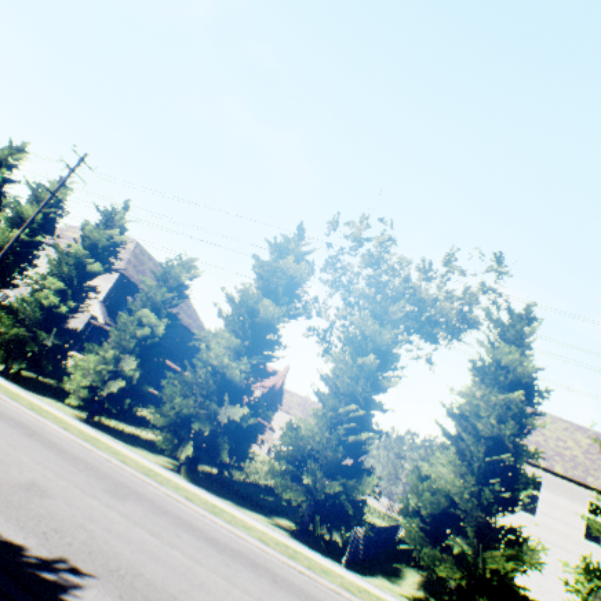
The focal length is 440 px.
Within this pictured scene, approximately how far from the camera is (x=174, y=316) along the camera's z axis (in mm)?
23180

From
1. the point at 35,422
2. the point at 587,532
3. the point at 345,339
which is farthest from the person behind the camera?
the point at 587,532

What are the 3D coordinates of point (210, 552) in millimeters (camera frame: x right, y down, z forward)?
(-1953, 5472, 10574)

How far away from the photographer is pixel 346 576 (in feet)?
47.2

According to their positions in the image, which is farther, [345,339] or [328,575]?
[345,339]

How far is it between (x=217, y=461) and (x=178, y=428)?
87.6 inches

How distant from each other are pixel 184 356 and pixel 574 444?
32.9 metres

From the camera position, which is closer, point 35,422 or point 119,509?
point 119,509

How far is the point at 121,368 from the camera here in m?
21.5

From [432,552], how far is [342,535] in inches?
120

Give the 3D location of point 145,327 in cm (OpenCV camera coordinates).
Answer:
(-744, 119, 2203)

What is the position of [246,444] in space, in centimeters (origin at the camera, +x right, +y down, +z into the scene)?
(-218, 582, 1914)

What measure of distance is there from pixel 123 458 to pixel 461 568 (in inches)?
462

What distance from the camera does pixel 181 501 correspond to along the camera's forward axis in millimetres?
14234

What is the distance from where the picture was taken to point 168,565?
27.9 feet

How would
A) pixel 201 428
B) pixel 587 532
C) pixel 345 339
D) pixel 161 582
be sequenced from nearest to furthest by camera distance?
pixel 161 582
pixel 201 428
pixel 345 339
pixel 587 532

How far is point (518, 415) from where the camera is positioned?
16.6 metres

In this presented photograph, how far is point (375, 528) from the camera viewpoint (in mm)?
18431

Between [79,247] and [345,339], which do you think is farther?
[79,247]

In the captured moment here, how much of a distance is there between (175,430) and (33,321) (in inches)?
414

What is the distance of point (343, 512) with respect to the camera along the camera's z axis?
17.6m

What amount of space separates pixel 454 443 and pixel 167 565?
11948 mm

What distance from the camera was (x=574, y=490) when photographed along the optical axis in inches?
964
